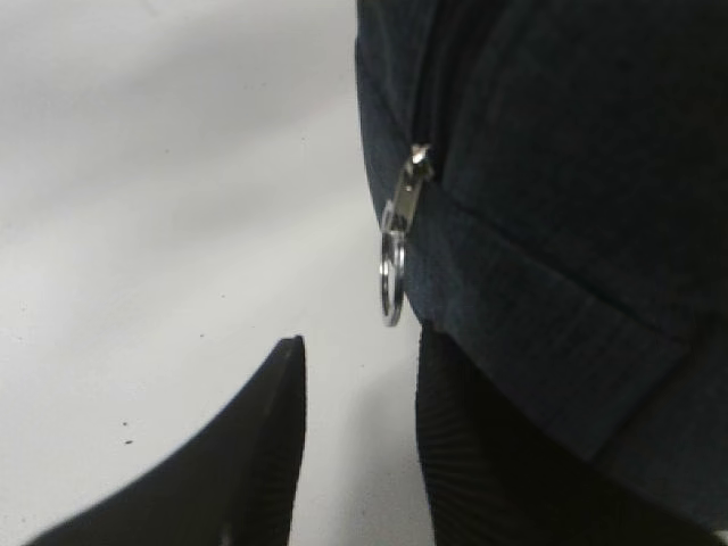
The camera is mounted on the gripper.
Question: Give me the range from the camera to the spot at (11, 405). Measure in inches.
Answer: 7.5 in

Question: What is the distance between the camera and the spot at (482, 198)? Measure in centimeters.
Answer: 9.6 cm

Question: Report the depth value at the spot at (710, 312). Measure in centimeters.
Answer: 8.3 cm

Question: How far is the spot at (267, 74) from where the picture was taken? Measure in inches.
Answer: 10.7 in

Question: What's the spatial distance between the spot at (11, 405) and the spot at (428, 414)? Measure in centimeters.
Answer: 15.7 cm

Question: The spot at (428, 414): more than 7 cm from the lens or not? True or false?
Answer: true

